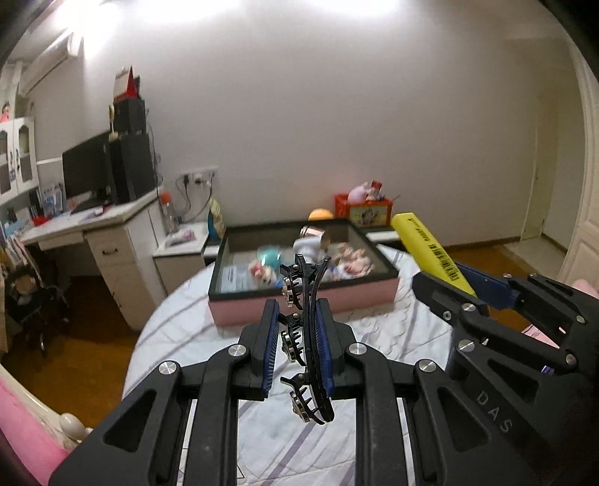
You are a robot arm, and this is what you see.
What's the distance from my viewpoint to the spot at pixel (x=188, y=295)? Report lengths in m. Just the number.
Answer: 0.368
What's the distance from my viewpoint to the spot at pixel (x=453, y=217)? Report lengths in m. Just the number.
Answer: 1.673
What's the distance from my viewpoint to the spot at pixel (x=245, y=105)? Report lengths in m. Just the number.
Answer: 1.144
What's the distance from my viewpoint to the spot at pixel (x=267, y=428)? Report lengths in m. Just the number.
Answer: 0.173
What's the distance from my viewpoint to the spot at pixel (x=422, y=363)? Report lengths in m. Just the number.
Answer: 0.065
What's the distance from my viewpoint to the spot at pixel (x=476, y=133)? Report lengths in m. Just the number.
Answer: 1.341
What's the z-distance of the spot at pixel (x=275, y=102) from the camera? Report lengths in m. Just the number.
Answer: 1.161
